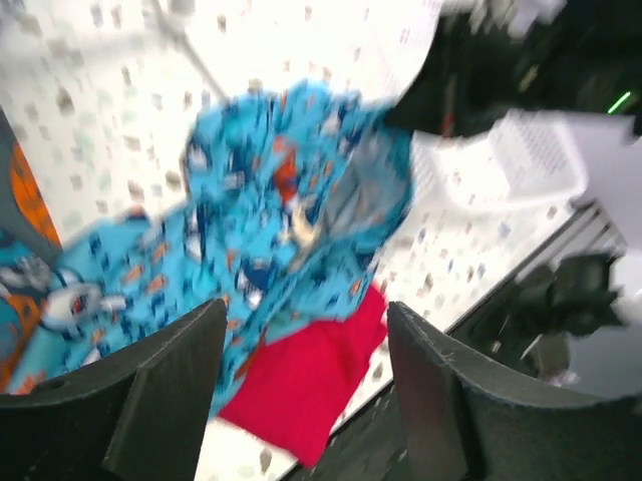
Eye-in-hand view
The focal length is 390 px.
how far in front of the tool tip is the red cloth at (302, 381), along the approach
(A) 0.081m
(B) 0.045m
A
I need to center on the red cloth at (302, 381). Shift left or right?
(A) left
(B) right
A
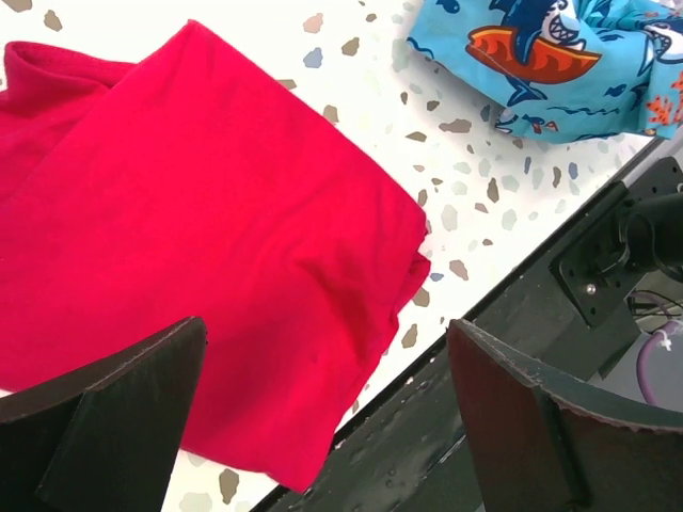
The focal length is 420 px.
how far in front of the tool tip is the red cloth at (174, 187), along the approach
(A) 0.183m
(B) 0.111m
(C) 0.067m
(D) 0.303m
B
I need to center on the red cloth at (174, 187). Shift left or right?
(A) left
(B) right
A
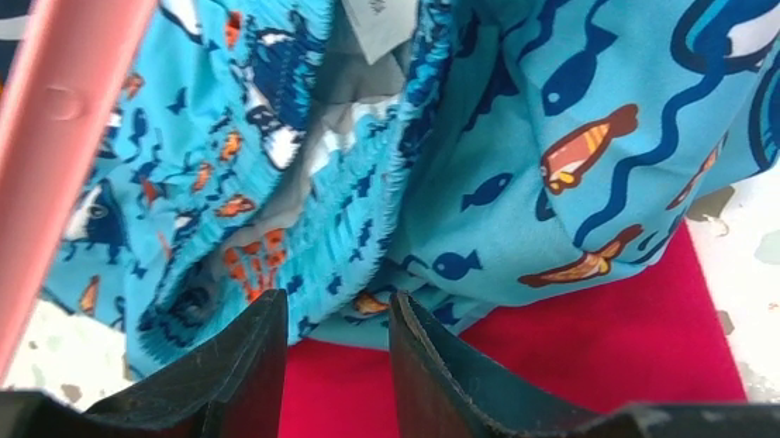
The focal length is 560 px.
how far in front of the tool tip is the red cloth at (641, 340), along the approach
0.006m.
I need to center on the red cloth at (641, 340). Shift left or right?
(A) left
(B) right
B
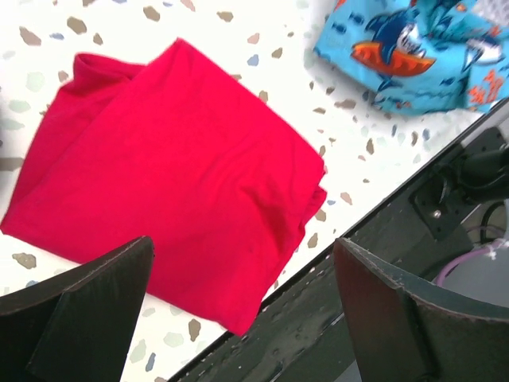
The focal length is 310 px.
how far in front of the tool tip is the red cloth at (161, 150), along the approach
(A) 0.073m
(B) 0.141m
B
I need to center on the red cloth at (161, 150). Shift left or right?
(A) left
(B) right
A
